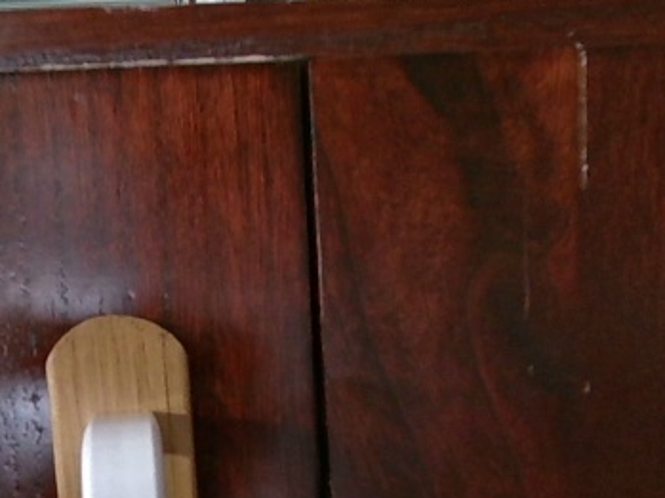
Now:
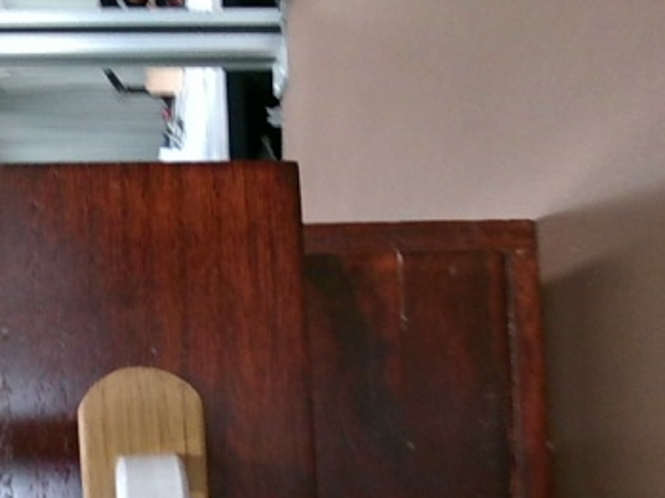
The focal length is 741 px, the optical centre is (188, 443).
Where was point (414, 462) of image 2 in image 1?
[591, 415]
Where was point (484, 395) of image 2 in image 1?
out of view
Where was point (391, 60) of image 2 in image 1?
out of view
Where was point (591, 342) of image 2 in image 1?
out of view
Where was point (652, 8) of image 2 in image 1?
out of view
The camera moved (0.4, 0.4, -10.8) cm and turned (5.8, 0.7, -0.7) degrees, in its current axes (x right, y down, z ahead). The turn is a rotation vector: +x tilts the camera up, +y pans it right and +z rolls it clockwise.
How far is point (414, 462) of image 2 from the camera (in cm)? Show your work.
Match in image 1: (591, 415)
Lens distortion: small
Without the rotation = (591, 415) rotated by (-5.8, -0.7, 0.7) degrees = (580, 495)
Disparity in x = 580 − 414 = 166 px
Pixels from centre = 580 − 188 = 392 px
Depth = (focal length × move right − pixels from centre × move ahead) ÷ disparity = (741 × 0.4 − 392 × (-10.8)) ÷ 166 = (296.4 − (-4233.6)) ÷ 166 = 4530 ÷ 166 = 27.3 cm
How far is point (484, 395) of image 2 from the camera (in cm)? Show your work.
Match in image 1: out of view, so can't triangulate
Depth by eye ≈ 27.1 cm
